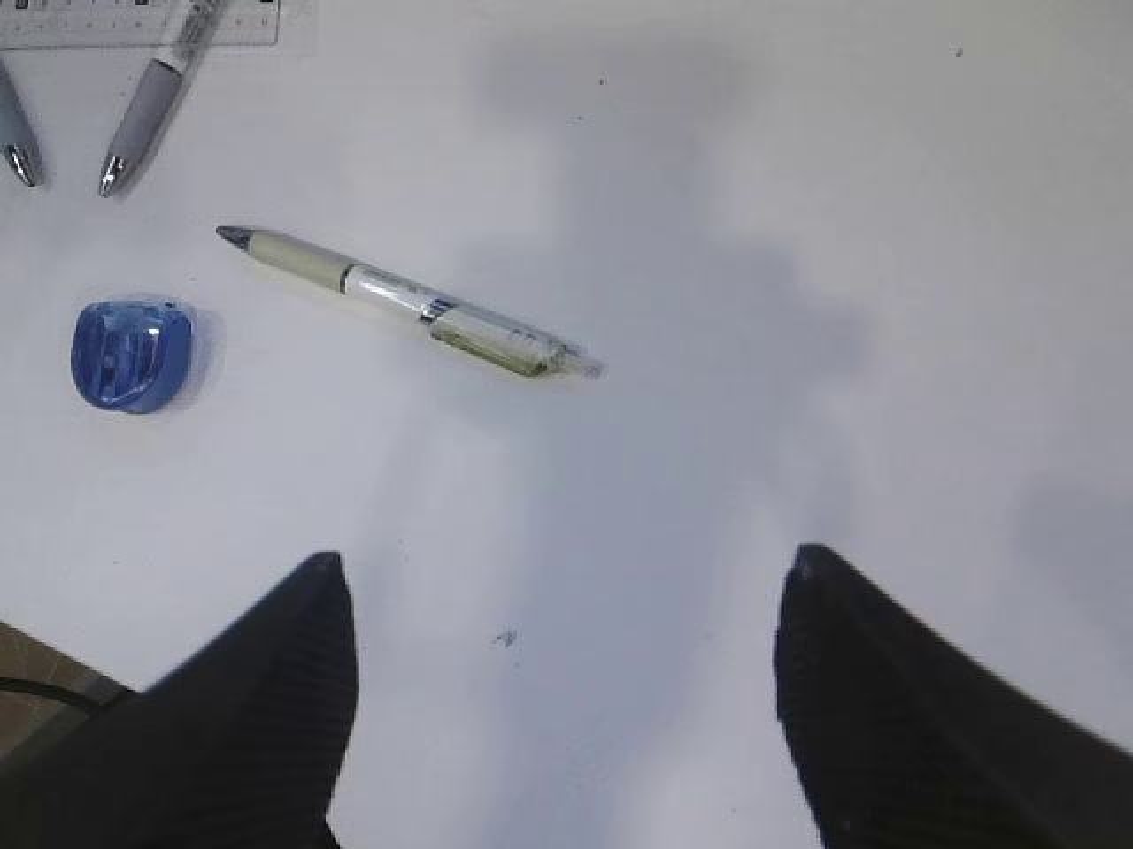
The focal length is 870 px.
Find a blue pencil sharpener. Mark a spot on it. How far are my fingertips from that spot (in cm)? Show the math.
Where the fingertips would meet: pixel (561, 572), depth ~ 12.1 cm
Blue pencil sharpener: pixel (131, 352), depth ~ 31.3 cm
Forward = object depth - fingertip depth = 31.3 - 12.1 = 19.2 cm
Right of the fingertips ~ -15.5 cm
Down from the fingertips ~ -3.9 cm
Total distance = sqrt(forward**2 + right**2 + down**2) = sqrt(19.2**2 + (-15.5)**2 + (-3.9)**2) = 25.0 cm
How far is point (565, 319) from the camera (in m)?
0.315
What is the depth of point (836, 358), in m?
0.303
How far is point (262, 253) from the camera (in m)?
0.321
